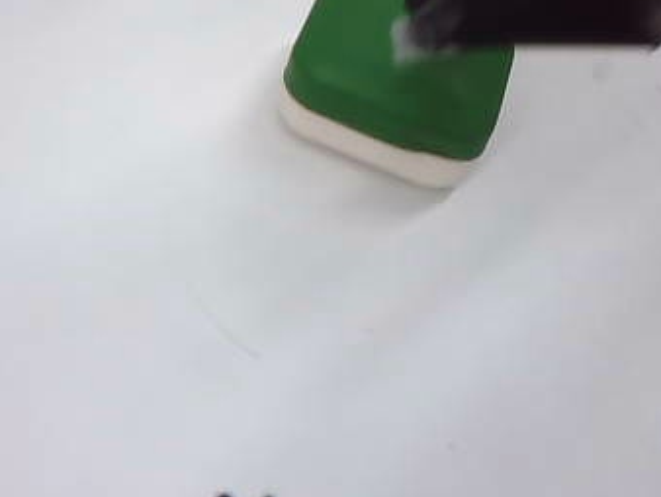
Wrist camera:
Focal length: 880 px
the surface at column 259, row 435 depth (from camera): 0.371m
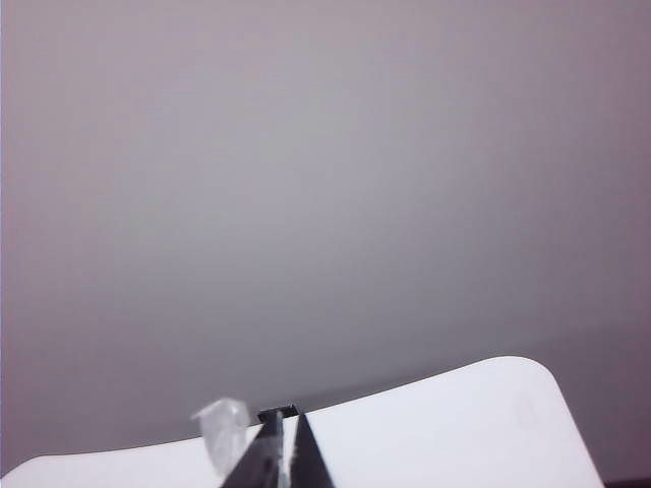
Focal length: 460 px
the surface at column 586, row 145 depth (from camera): 0.631m
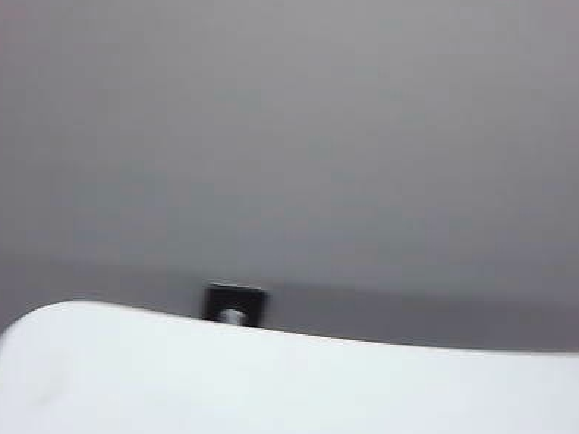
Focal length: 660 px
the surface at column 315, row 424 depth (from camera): 0.454m
